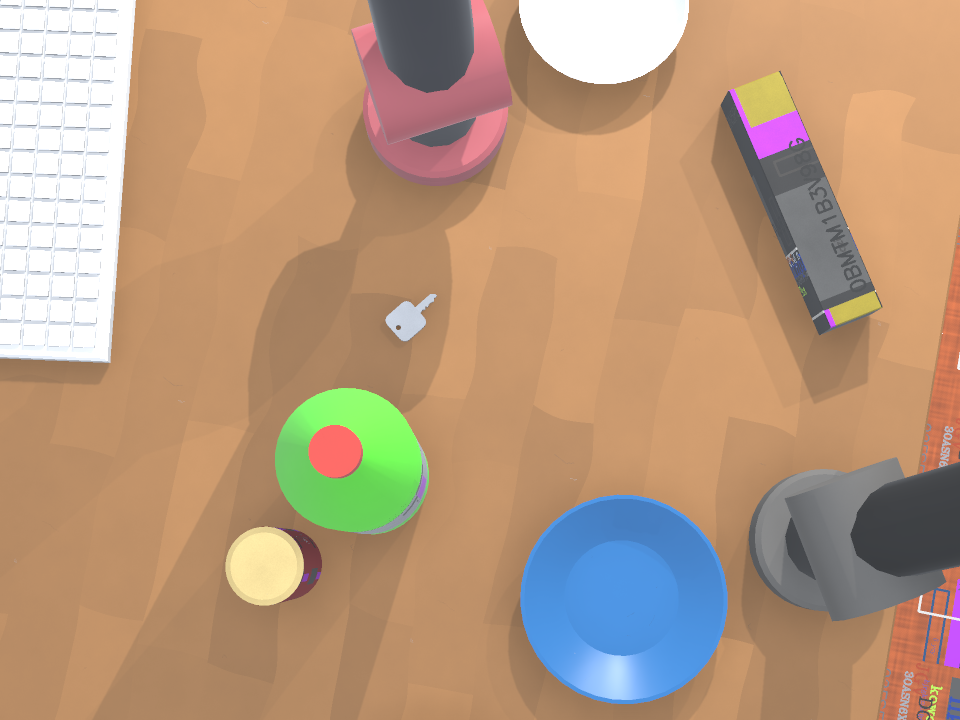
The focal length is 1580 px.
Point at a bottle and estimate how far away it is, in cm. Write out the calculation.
Position in the image: (351, 463)
Endpoints: (352, 388), (352, 532)
Size in the image = 532 − 388 = 144 px
Physical size ≈ 8.8 cm
Depth = focal length × physical size / size in the image = 1580 × 8.8 / 144 = 96.6 cm
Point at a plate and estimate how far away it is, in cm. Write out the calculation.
Position in the image: (623, 599)
Endpoints: (623, 495), (623, 703)
Size in the image = 703 − 495 = 208 px
Physical size ≈ 15.3 cm
Depth = focal length × physical size / size in the image = 1580 × 15.3 / 208 = 116.2 cm
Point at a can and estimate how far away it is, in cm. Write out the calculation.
Position in the image: (272, 565)
Endpoints: (273, 527), (273, 604)
Size in the image = 604 − 527 = 77 px
Physical size ≈ 5.1 cm
Depth = focal length × physical size / size in the image = 1580 × 5.1 / 77 = 104.6 cm
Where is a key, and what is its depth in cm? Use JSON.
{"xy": [408, 318], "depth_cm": 121.7}
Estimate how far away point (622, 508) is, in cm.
118.5
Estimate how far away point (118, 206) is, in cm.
122.0
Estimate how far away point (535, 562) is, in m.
1.18
